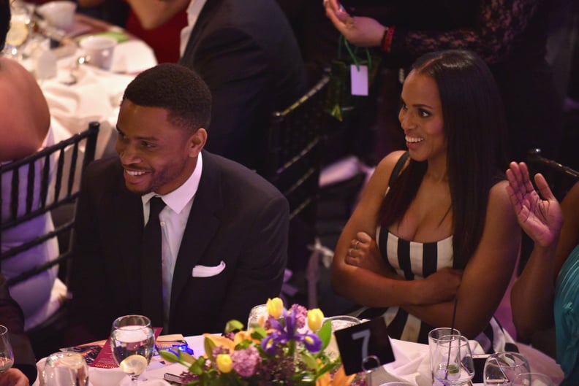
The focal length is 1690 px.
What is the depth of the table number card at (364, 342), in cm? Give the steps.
Opposite edges: (339, 354), (389, 338)
True size ≈ 10.6 cm
Size in the image = √((389 - 339)² + (354 - 338)²) = 52 px
Distance = focal length × true size / size in the image = 1690 × 10.6 / 52 = 344.5 cm
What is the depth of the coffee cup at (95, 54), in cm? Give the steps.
Opposite edges: (79, 44), (117, 44)
True size ≈ 18.6 cm
Size in the image = 117 - 79 = 38 px
Distance = focal length × true size / size in the image = 1690 × 18.6 / 38 = 827.2 cm
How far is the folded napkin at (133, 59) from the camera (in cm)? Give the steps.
Opposite edges: (111, 62), (157, 62)
True size ≈ 23.7 cm
Size in the image = 157 - 111 = 46 px
Distance = focal length × true size / size in the image = 1690 × 23.7 / 46 = 870.7 cm
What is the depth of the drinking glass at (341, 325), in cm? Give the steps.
Opposite edges: (355, 317), (328, 355)
True size ≈ 11.6 cm
Size in the image = √((355 - 328)² + (355 - 317)²) = 47 px
Distance = focal length × true size / size in the image = 1690 × 11.6 / 47 = 417.1 cm
